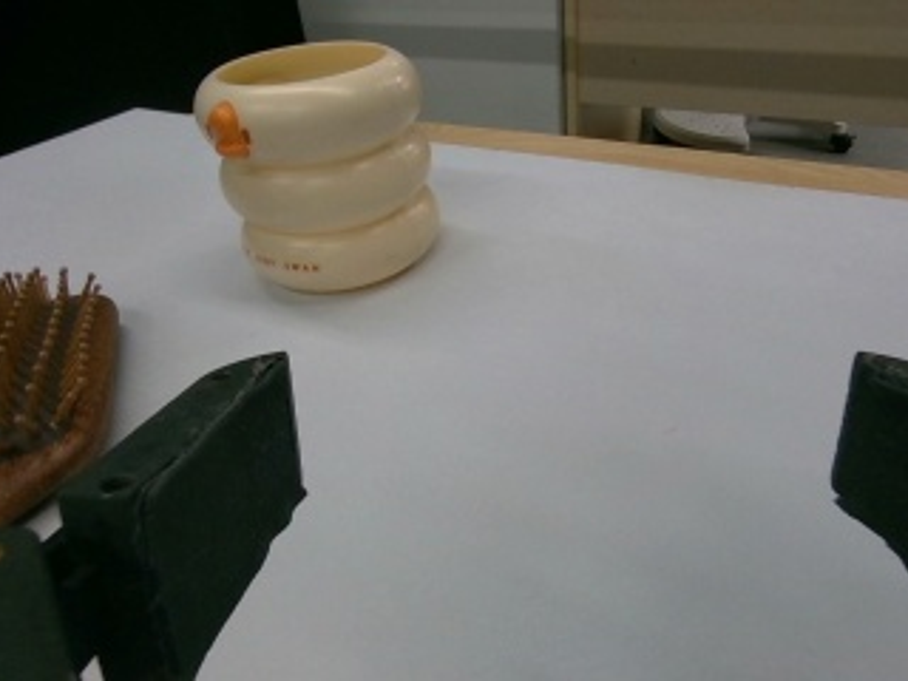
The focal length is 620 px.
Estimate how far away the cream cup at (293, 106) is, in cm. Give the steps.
Actual span ≈ 9.5 cm
Endpoints: (199, 122), (417, 86)
Span in the image = √((417 − 199)² + (122 − 86)²) = 221 px
Depth = focal length × actual span ÷ span in the image = 620 × 9.5 ÷ 221 = 26.7 cm
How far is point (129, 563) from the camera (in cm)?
6.1
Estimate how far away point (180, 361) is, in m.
0.271
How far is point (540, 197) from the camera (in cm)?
38.3
